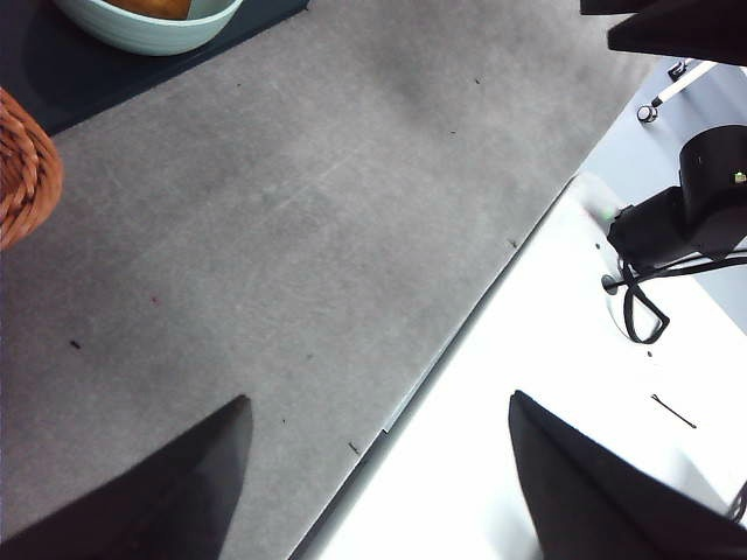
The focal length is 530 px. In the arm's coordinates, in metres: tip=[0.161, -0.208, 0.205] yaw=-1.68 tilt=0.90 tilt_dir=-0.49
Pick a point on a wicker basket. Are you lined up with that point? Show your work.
Wicker basket: pixel (29, 158)
Where the gripper would land if lowered straight down: (230, 484)
Offset right in the image ≈ -0.111 m
Offset up in the image ≈ 0.117 m
Image right, in the arm's axes = (cos(yaw), sin(yaw)) = (cos(-1.68), sin(-1.68)) = (-0.109, -0.994)
Image up, in the arm's axes = (-sin(yaw), cos(yaw)) = (0.994, -0.109)
Move = offset right × image right + offset up × image up = -0.111 × (-0.109, -0.994) + 0.117 × (0.994, -0.109) = (0.128, 0.098) m
Goal = tip + move = (0.161, -0.208) + (0.128, 0.098) = (0.289, -0.110) m
Distance to move = √(0.128² + 0.098²) = 0.161 m
Lined up (within 0.02 m)? 0.161 ≥ 0.02, so no
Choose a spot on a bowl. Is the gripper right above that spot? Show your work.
Bowl: pixel (131, 32)
Where the gripper would land if lowered straight down: (230, 484)
Offset right in the image ≈ -0.091 m
Offset up in the image ≈ 0.221 m
Image right, in the arm's axes = (cos(yaw), sin(yaw)) = (cos(-1.68), sin(-1.68)) = (-0.109, -0.994)
Image up, in the arm's axes = (-sin(yaw), cos(yaw)) = (0.994, -0.109)
Move = offset right × image right + offset up × image up = -0.091 × (-0.109, -0.994) + 0.221 × (0.994, -0.109) = (0.230, 0.066) m
Goal = tip + move = (0.161, -0.208) + (0.230, 0.066) = (0.391, -0.142) m
Distance to move = √(0.230² + 0.066²) = 0.239 m
Lined up (within 0.02 m)? 0.239 ≥ 0.02, so no
